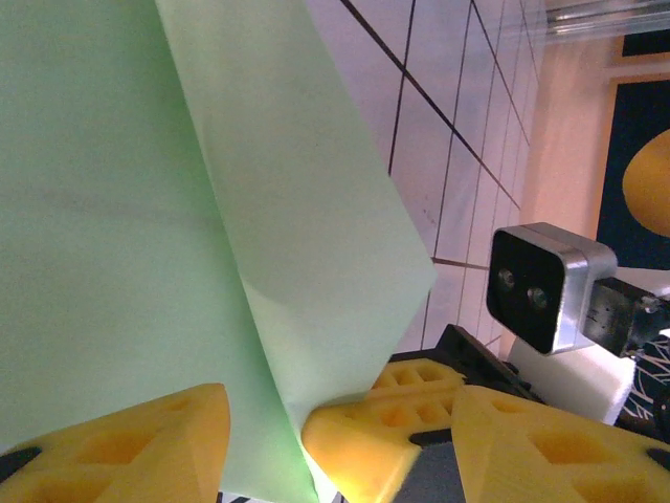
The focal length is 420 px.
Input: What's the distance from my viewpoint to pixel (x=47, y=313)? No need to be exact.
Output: 9 cm
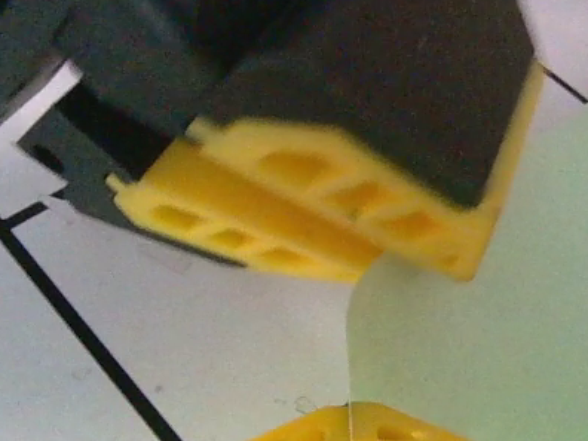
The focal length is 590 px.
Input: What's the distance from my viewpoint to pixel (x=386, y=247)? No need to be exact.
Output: 10 cm
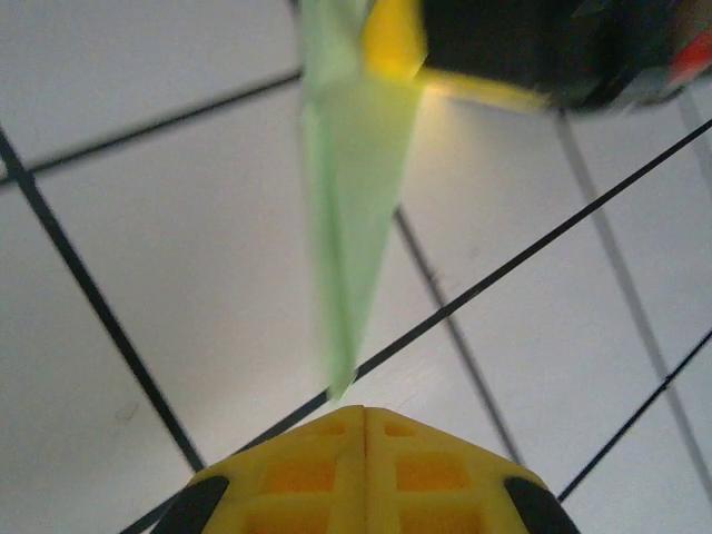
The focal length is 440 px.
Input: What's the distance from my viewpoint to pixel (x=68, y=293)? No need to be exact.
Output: 12 cm
